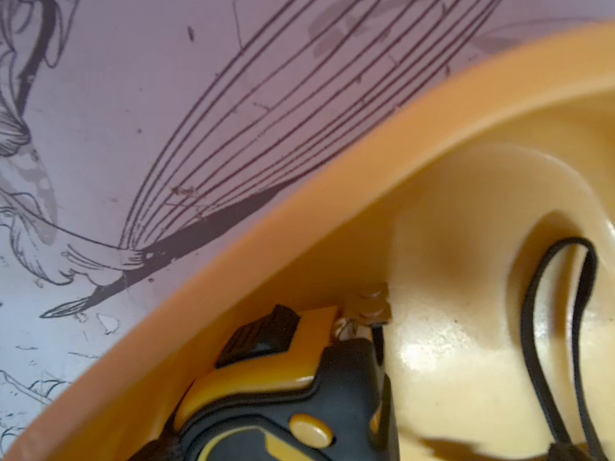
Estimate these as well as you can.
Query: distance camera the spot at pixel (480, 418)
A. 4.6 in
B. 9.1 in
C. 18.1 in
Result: A. 4.6 in
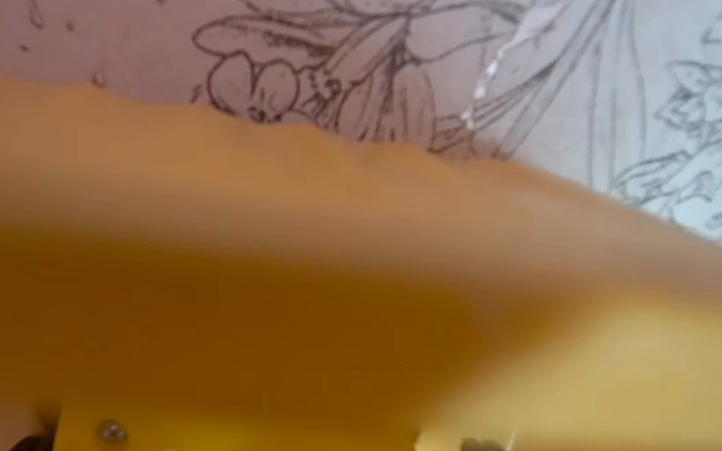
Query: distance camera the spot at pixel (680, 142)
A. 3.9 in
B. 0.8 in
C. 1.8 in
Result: A. 3.9 in
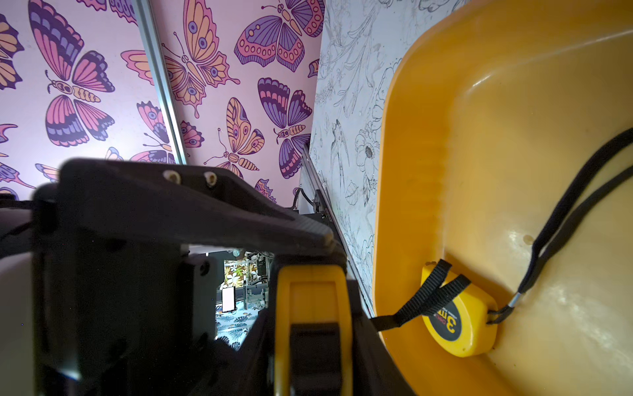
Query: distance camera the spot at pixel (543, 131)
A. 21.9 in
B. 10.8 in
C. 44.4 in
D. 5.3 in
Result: D. 5.3 in
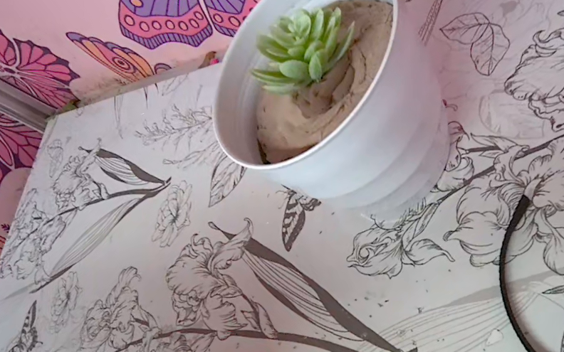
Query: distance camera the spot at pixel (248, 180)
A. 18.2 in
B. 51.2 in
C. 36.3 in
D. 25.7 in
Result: A. 18.2 in
